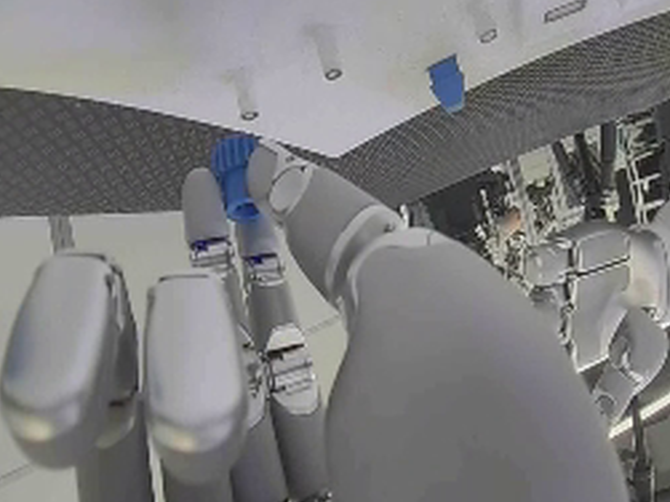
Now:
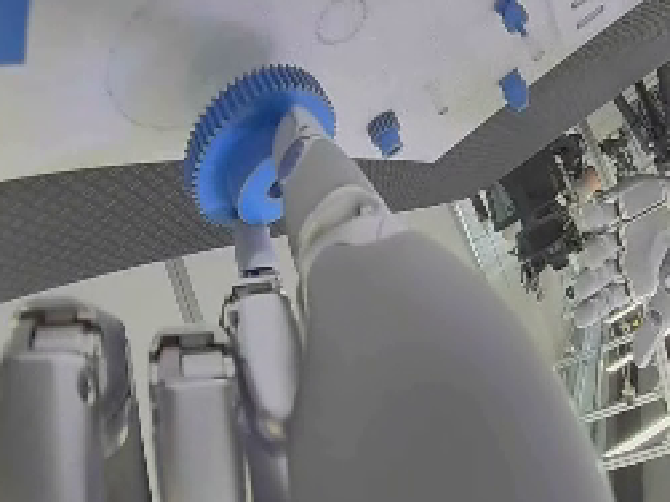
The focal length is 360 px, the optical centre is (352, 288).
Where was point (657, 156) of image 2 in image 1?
[587, 212]
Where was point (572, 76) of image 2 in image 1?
[521, 95]
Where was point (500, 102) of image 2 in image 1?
[427, 98]
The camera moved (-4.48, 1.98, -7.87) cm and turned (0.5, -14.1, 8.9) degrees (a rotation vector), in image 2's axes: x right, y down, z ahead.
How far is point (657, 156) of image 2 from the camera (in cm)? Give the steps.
Same point in image 1: (587, 212)
Lens distortion: too large to triangulate
Depth by eye ≈ 59.9 cm
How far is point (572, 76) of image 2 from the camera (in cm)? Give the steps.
Same point in image 1: (521, 95)
Lens distortion: too large to triangulate
Depth by eye ≈ 33.9 cm
